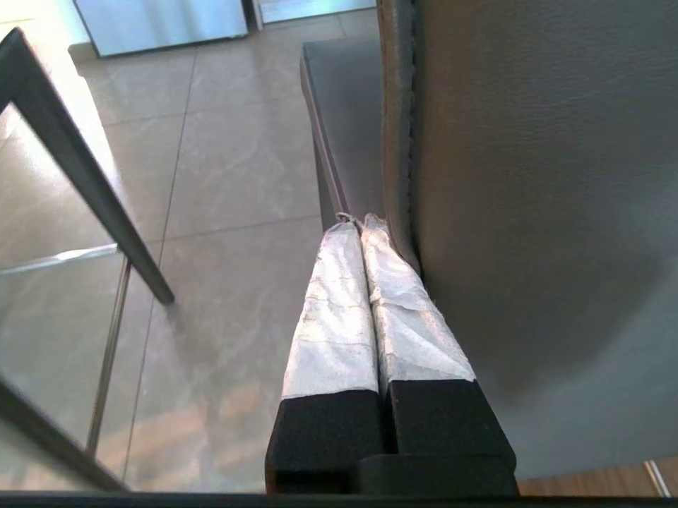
Input: Locate the backrest with one point. Write "skip" for anything that's not in the picture.
Output: (578, 211)
Input: In the actual world, the spot at (246, 44) is how far from the spot at (227, 61)?
Output: About 0.15 m.
Input: What's the distance from my viewpoint to the spot at (181, 54)?
Output: About 1.92 m.
